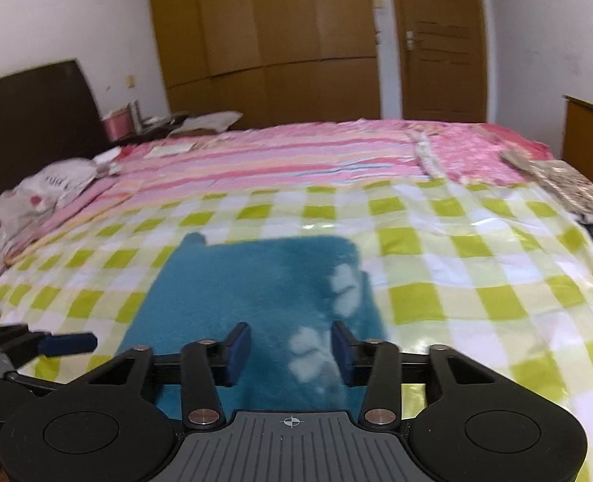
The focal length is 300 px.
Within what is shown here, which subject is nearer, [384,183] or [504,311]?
[504,311]

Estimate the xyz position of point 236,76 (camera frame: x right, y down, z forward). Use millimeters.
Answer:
(-447, -1246, 2004)

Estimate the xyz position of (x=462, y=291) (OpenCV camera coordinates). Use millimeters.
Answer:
(191, 55, 304)

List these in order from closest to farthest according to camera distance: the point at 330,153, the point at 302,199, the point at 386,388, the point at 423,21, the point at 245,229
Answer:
1. the point at 386,388
2. the point at 245,229
3. the point at 302,199
4. the point at 330,153
5. the point at 423,21

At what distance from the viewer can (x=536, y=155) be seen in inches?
27.17

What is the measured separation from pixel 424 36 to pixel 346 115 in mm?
1194

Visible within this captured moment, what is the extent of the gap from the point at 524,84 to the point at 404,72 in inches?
43.70

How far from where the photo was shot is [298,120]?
7.096 ft

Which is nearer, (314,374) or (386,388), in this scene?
(386,388)

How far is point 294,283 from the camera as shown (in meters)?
0.242

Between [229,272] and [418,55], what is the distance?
2.816m

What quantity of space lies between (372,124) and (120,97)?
64.47 inches

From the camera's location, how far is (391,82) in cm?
235.9

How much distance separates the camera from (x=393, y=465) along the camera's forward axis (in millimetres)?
40

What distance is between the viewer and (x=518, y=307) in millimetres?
266

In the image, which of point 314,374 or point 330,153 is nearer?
point 314,374

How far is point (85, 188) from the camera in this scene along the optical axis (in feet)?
2.672

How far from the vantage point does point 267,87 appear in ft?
6.685

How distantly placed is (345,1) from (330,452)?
2.378 m

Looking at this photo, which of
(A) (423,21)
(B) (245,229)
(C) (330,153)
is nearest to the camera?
(B) (245,229)

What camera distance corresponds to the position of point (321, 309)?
0.718 feet

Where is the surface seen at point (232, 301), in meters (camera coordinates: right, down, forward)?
(-0.052, 0.048, 0.236)

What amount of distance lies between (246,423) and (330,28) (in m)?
2.316
